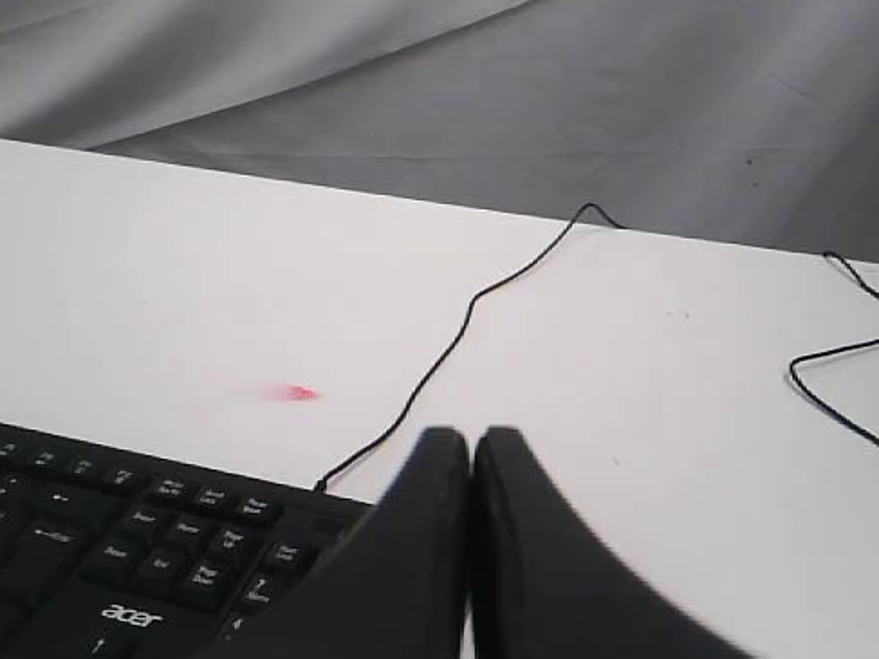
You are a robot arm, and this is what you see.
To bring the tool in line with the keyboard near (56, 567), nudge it left.
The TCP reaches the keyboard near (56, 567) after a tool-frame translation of 5.6 inches left, 5.1 inches down and 6.5 inches forward.
